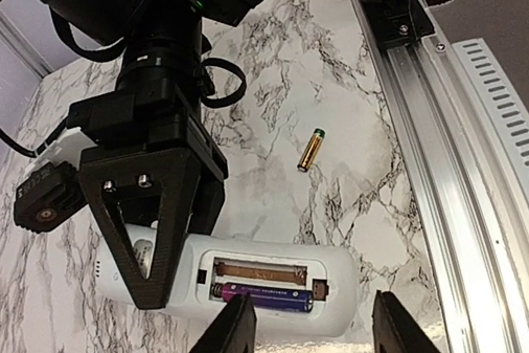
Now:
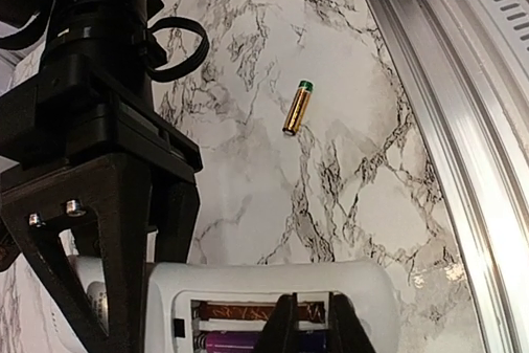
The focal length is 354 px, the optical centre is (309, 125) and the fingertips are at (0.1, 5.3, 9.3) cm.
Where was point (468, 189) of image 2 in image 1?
[443, 221]
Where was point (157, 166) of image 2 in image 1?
[205, 164]
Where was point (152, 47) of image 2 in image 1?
[206, 81]
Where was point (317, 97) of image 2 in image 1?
[327, 143]
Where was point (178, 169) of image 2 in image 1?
[215, 171]
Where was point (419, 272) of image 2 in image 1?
[399, 286]
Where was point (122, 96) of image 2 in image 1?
[190, 112]
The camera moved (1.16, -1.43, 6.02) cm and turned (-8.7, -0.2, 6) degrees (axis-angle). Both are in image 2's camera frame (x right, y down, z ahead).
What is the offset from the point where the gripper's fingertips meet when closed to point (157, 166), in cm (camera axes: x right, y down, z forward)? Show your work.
Match in image 1: (205, 164)
Lens distortion: too large to triangulate
Estimated depth ≈ 12.1 cm
Right of the camera ≈ -5.6 cm
Down from the camera ≈ 1.5 cm
Offset = (right, down, depth) − fingertips = (-5.6, 1.5, 12.1) − (0.1, 5.3, 9.3) = (-5.7, -3.8, 2.8) cm
If I closed now, would that point be between the fingertips? no
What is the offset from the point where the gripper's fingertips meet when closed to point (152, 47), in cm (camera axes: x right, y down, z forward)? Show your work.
Match in image 1: (206, 81)
Lens distortion: too large to triangulate
Estimated depth ≈ 15.1 cm
Right of the camera ≈ -7.3 cm
Down from the camera ≈ -3.6 cm
Offset = (right, down, depth) − fingertips = (-7.3, -3.6, 15.1) − (0.1, 5.3, 9.3) = (-7.4, -8.9, 5.8) cm
If I closed now, would that point be between the fingertips? no
